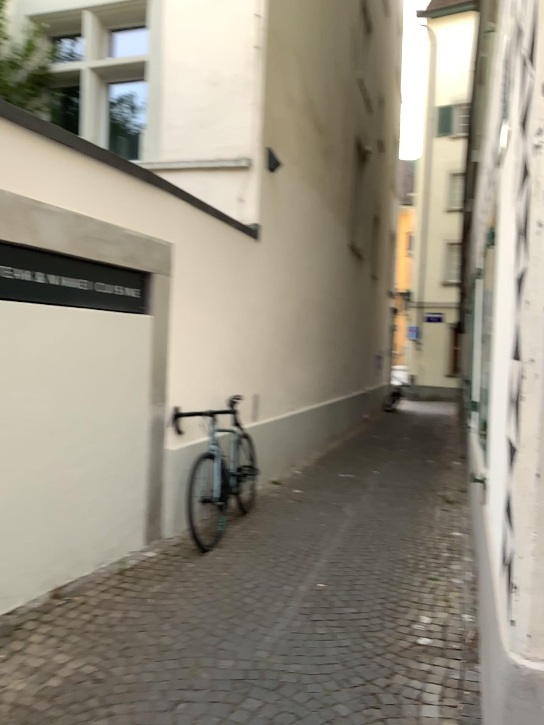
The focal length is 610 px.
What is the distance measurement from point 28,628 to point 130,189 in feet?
8.49

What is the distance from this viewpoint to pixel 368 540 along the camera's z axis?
15.0ft

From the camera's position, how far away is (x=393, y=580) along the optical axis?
3.79 m

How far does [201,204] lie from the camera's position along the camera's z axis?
15.8 feet

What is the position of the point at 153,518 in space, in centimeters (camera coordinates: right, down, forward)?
(-85, 112, 434)

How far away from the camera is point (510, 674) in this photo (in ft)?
5.55

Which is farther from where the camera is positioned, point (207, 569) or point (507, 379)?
point (207, 569)

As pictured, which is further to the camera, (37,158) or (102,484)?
(102,484)

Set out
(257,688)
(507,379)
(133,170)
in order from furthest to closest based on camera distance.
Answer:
(133,170), (257,688), (507,379)

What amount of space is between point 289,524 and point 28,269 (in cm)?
286

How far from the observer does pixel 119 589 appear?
3.44m

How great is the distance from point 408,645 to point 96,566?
1.91 metres

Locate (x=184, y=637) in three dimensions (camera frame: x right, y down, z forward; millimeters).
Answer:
(-434, 1352, 2979)

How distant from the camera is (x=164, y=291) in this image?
4.28 meters

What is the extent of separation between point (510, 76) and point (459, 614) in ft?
8.60

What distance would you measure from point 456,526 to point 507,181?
3.45m

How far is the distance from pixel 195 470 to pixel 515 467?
11.4 ft

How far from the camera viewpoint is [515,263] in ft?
6.26

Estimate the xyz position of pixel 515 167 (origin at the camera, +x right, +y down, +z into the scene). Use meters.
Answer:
(0.76, -0.60, 1.90)

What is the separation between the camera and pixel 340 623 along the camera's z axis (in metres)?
3.21

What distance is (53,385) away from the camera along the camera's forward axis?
336 cm

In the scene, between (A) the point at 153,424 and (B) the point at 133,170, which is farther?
(A) the point at 153,424

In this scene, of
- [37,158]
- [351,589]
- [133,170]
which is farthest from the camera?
[133,170]
